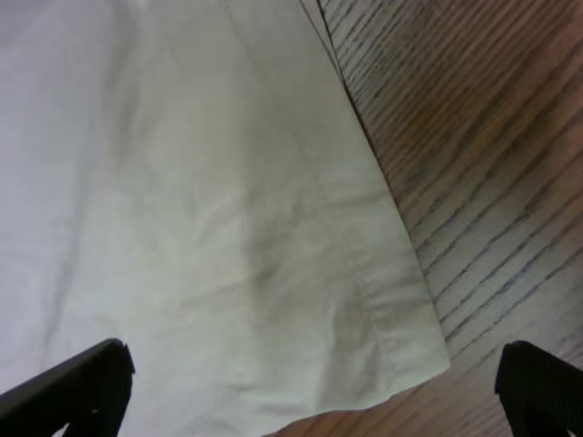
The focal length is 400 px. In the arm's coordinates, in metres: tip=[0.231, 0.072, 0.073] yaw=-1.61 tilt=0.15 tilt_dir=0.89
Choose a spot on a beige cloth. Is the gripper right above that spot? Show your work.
Beige cloth: pixel (165, 216)
Going straight down, the gripper lands at: (338, 235)
Gap right in the picture ≈ -0.079 m
Gap up in the picture ≈ 0.005 m
Picture right, in the arm's axes = (cos(yaw), sin(yaw)) = (cos(-1.61), sin(-1.61)) = (-0.039, -0.999)
Picture up, in the arm's axes = (-sin(yaw), cos(yaw)) = (0.999, -0.039)
Move = gap right · picture right + gap up · picture up = -0.079 · (-0.039, -0.999) + 0.005 · (0.999, -0.039) = (0.008, 0.079) m
Goal = tip + move = (0.231, 0.072) + (0.008, 0.079) = (0.239, 0.151) m
Length of the move = √(0.008² + 0.079²) = 0.079 m
Lined up (within 0.02 m)? 0.079 ≥ 0.02, so no
